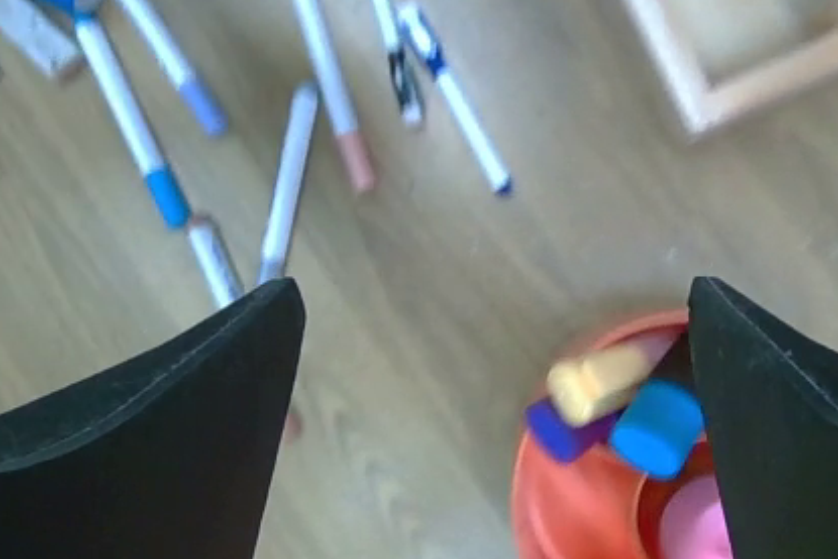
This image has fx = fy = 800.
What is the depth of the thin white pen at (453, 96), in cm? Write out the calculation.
Real span ≈ 11.5 cm
Endpoints: (404, 5), (507, 197)
Span in pixels = √((507 - 404)² + (197 - 5)²) = 218 px
Distance = focal length · real span / span in pixels = 800 · 11.5 / 218 = 42.2 cm
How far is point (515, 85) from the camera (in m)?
0.43
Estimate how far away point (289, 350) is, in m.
0.14
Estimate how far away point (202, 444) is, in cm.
10.4
